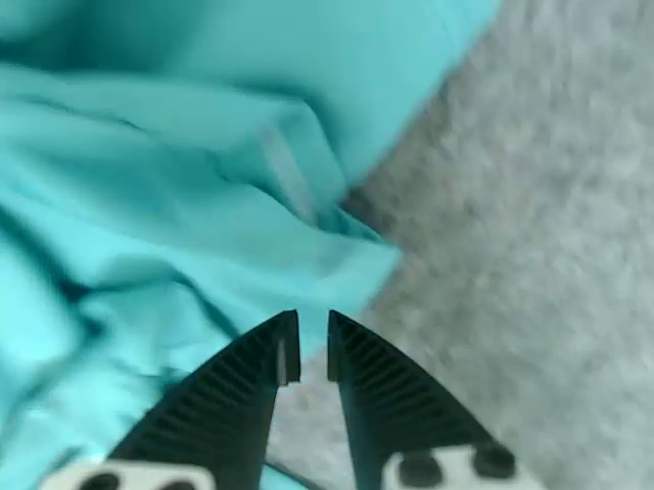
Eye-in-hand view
Estimate the camera's range to pixel 395,266. Use centimetres. Tell me briefly. Its depth is about 16.6 cm.
Out of pixel 160,470 and pixel 483,168, which is closer in? Tell me briefly. Pixel 160,470, by the look of it.
Check whether pixel 378,362 lies at a greater depth than pixel 329,388. Write 1 for yes and 0 for no. 0
What is the distance between the camera and pixel 387,275? Use centimetres. Tell me briefly. I'd say 16.5 cm.
